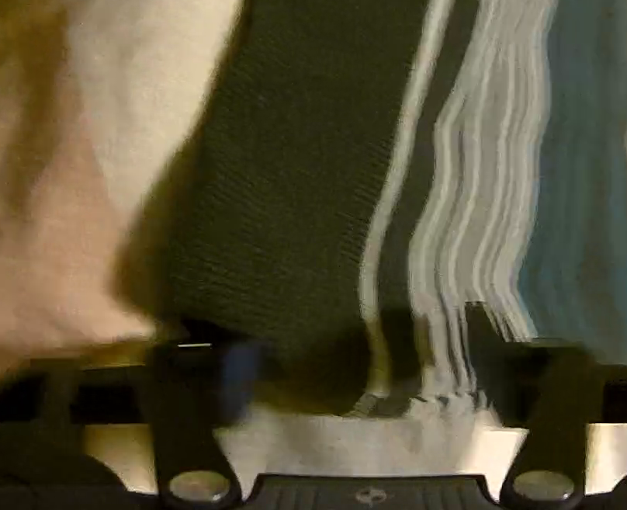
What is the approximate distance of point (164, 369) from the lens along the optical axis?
0.297ft

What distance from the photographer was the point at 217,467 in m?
0.07

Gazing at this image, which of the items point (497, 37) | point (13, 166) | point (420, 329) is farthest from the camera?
point (497, 37)

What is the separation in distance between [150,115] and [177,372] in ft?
0.20

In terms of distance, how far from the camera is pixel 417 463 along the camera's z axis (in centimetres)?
17.4

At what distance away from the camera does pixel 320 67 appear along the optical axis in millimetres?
154

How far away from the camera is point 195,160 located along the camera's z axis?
0.437 feet

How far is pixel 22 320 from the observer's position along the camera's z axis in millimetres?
111

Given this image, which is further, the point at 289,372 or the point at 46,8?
the point at 289,372

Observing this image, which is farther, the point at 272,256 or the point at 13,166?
the point at 272,256

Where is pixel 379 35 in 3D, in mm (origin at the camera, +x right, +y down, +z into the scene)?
(19, -66, 166)

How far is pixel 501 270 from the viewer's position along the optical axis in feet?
0.67

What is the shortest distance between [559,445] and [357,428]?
0.10 m

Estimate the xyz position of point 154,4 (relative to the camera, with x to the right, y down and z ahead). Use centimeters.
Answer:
(-3.8, -5.7, 12.3)

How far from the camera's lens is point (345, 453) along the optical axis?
0.16 meters

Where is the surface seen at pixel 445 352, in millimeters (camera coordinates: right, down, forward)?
(41, 31, 179)

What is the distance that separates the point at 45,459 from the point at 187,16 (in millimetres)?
105

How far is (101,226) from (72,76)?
0.03 meters

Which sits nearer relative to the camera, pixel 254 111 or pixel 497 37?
pixel 254 111

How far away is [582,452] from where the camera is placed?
2.49 inches

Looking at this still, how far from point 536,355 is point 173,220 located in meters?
0.08

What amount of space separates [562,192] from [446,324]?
0.10 meters

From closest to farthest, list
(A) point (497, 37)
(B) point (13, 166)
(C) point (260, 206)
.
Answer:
(B) point (13, 166) < (C) point (260, 206) < (A) point (497, 37)
